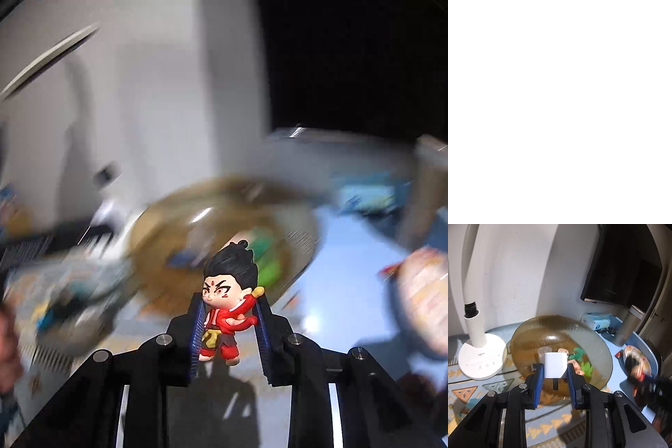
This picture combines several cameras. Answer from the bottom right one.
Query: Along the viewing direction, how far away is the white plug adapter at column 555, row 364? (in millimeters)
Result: ~111 millimeters
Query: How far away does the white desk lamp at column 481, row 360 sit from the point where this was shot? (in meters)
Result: ~0.214 meters
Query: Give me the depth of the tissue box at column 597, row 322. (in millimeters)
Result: ~460 millimeters
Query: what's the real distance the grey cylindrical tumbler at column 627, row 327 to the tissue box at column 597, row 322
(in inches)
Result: ~5.7 inches
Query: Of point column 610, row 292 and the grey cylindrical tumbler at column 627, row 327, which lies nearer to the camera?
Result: Point column 610, row 292
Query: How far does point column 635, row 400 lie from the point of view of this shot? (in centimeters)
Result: ~24.3 centimeters
